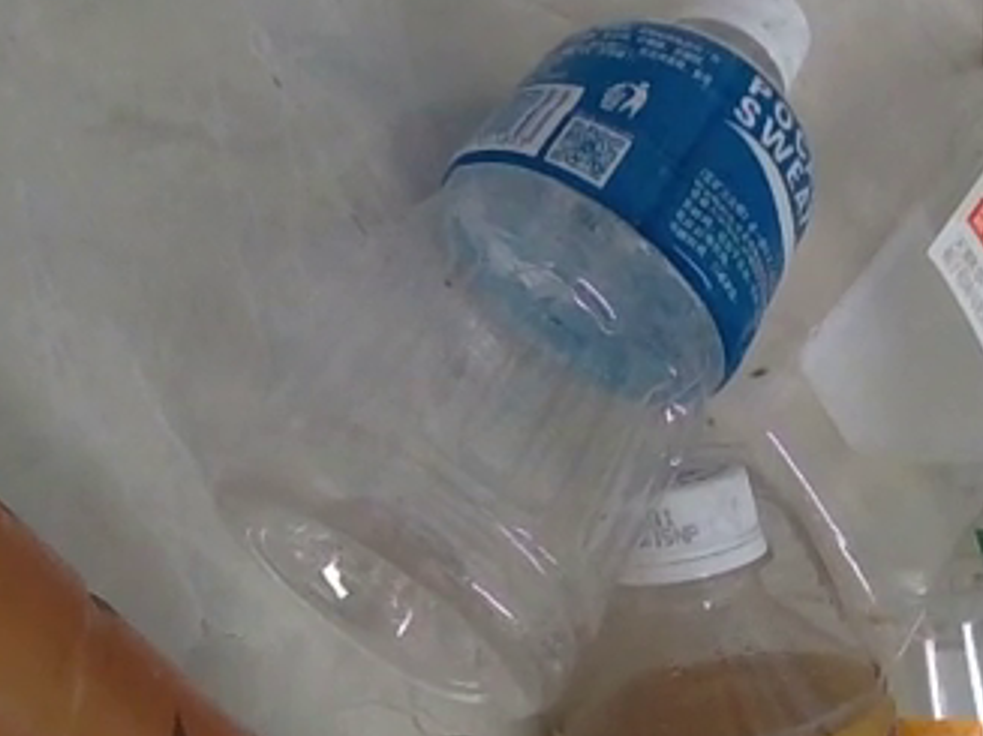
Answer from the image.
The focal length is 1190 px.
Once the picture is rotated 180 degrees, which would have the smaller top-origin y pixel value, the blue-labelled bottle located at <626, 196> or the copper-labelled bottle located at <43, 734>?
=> the copper-labelled bottle
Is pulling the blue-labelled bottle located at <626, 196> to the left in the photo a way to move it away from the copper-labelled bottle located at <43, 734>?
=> no
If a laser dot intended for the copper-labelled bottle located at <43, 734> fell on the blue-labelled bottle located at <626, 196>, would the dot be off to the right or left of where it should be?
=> right
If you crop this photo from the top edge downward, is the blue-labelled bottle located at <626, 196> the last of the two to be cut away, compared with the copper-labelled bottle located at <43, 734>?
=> no
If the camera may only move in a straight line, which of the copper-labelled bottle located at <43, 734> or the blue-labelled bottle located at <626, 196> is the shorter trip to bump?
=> the copper-labelled bottle
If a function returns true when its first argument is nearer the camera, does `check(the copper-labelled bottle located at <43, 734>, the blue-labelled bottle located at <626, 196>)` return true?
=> yes
